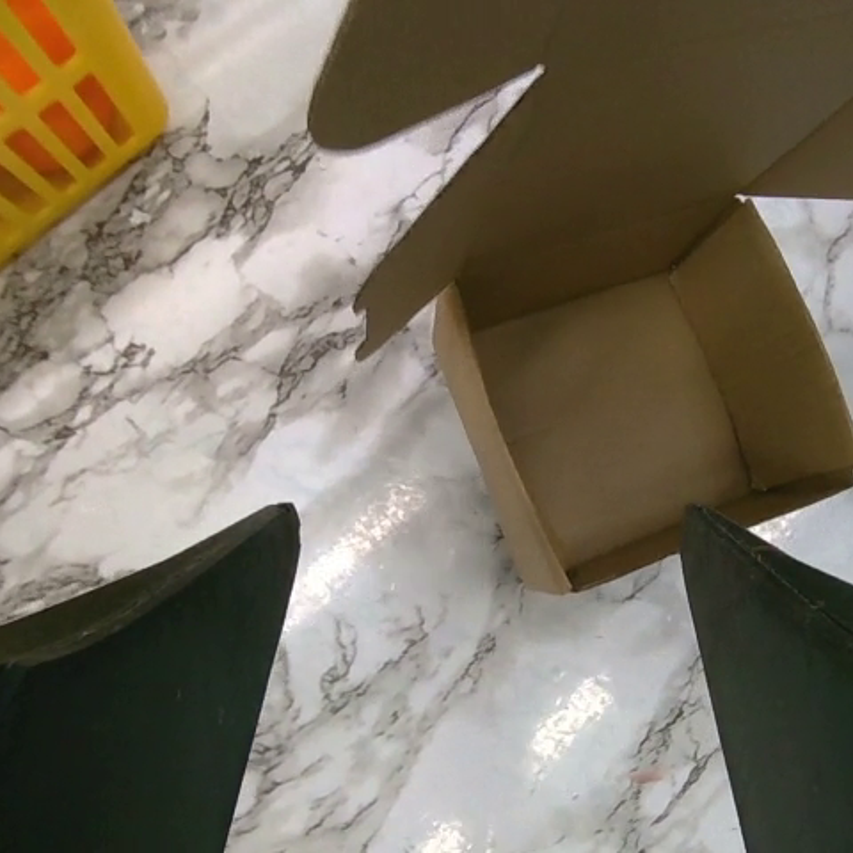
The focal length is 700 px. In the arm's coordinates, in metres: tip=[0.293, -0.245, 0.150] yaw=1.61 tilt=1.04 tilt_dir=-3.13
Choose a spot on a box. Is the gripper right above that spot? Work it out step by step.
Box: at (637, 365)
Spot straight below the gripper: (487, 535)
Error right in the picture ≈ 0.061 m
Error up in the picture ≈ 0.068 m
Picture right, in the arm's axes = (cos(yaw), sin(yaw)) = (cos(1.61), sin(1.61)) = (-0.039, 0.999)
Picture up, in the arm's axes = (-sin(yaw), cos(yaw)) = (-0.999, -0.039)
Move = error right × picture right + error up × picture up = 0.061 × (-0.039, 0.999) + 0.068 × (-0.999, -0.039) = (-0.070, 0.058) m
New position = tip + move = (0.293, -0.245) + (-0.070, 0.058) = (0.223, -0.187) m
Length of the move = √((-0.070)² + 0.058²) = 0.091 m
Lined up (within 0.02 m)? 0.091 ≥ 0.02, so no
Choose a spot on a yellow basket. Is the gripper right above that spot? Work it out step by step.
Yellow basket: at (52, 96)
Spot straight below the gripper: (487, 535)
Error right in the picture ≈ -0.144 m
Error up in the picture ≈ 0.143 m
Picture right, in the arm's axes = (cos(yaw), sin(yaw)) = (cos(1.61), sin(1.61)) = (-0.039, 0.999)
Picture up, in the arm's axes = (-sin(yaw), cos(yaw)) = (-0.999, -0.039)
Move = error right × picture right + error up × picture up = -0.144 × (-0.039, 0.999) + 0.143 × (-0.999, -0.039) = (-0.137, -0.149) m
New position = tip + move = (0.293, -0.245) + (-0.137, -0.149) = (0.156, -0.394) m
Length of the move = √((-0.137)² + (-0.149)²) = 0.202 m
Lined up (within 0.02 m)? 0.202 ≥ 0.02, so no
